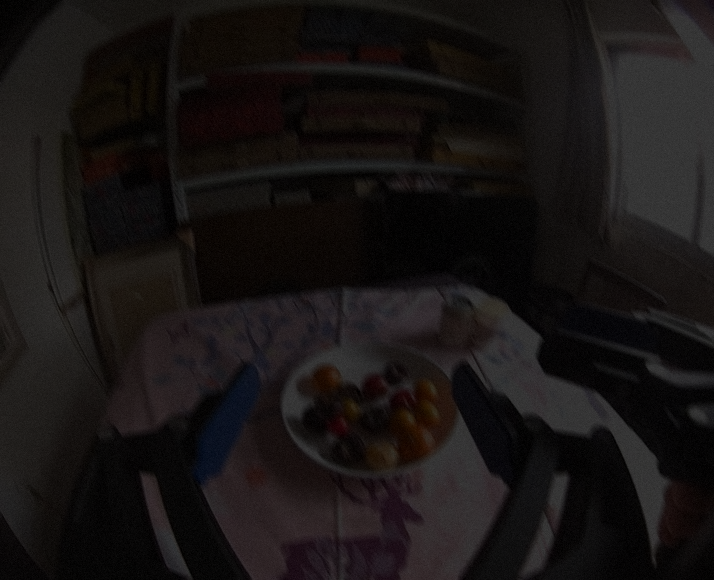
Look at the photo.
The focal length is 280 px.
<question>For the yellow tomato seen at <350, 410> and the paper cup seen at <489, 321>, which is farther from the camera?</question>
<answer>The paper cup</answer>
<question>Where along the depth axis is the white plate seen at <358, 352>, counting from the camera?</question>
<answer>Approximately 0.478 meters</answer>
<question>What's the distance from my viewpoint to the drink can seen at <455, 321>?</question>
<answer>Approximately 0.488 meters</answer>
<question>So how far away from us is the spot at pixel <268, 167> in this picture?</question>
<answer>Approximately 1.059 meters</answer>
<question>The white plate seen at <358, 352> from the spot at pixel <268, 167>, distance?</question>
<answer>Approximately 0.939 meters</answer>
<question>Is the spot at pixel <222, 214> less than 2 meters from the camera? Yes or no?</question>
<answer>Yes</answer>
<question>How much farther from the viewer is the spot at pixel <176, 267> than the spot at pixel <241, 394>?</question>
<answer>Approximately 0.926 meters</answer>
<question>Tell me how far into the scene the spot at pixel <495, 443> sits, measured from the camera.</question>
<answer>Approximately 0.075 meters</answer>
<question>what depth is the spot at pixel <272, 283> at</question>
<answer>Approximately 1.230 meters</answer>
